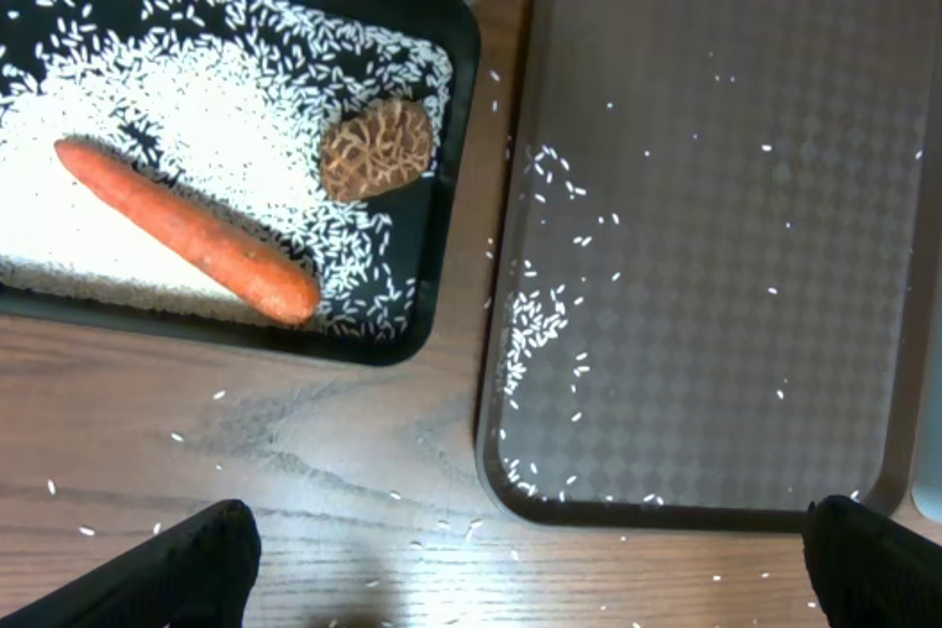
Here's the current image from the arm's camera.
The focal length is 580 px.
<question>Sideways adjustment for the black tray at (749, 339)? Tell me briefly.</question>
<answer>About 138 mm right.</answer>
<question>Figure out whether the orange carrot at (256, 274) lies left or right of the hand. Tell me briefly.</question>
<answer>My answer: left.</answer>
<question>80 mm forward along the gripper axis — would that still leave it short of the orange carrot? Write 1 for yes and 0 for no.</question>
<answer>1</answer>
